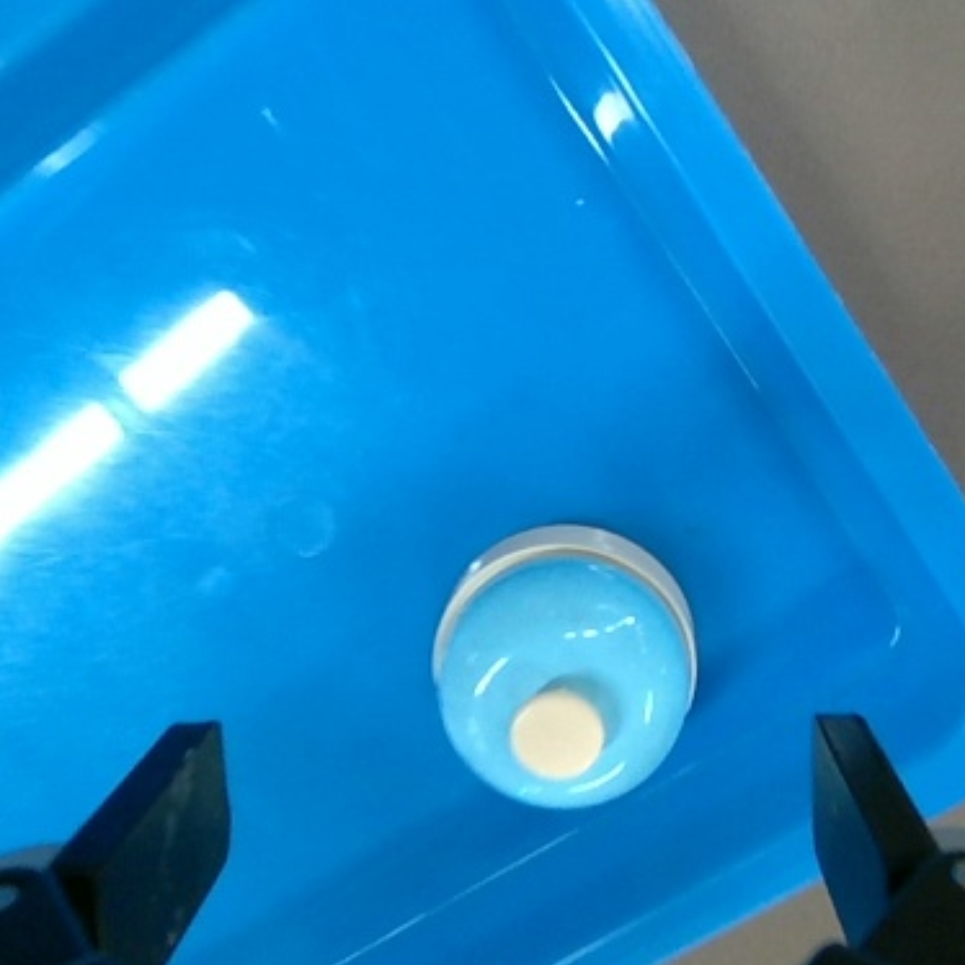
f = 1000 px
- How far ahead of your fingertips is the blue tray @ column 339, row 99, counting only the way the gripper faces (millimetres)? Number only.
= 84
- Give the lateral move that would center the gripper on the blue tray. (in millimetres)
= 46 left
